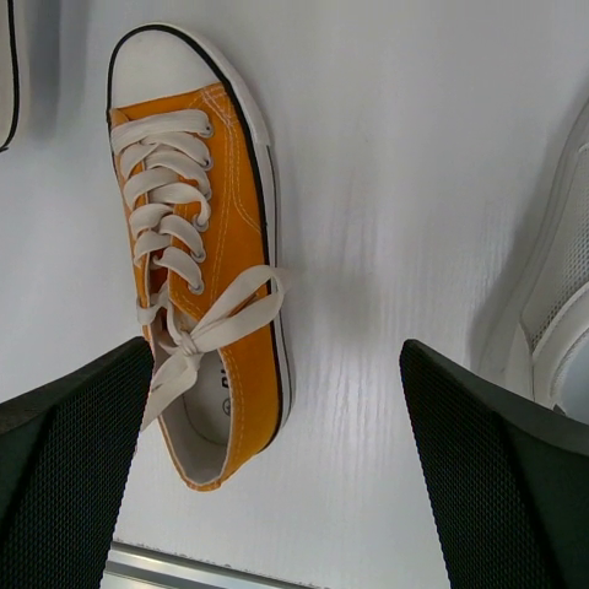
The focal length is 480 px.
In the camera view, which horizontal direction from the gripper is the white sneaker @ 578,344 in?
right
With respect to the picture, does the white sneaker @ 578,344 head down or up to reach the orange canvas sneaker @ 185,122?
up
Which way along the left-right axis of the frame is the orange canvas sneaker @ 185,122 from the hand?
left
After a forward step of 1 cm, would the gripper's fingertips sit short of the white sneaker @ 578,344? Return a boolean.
true
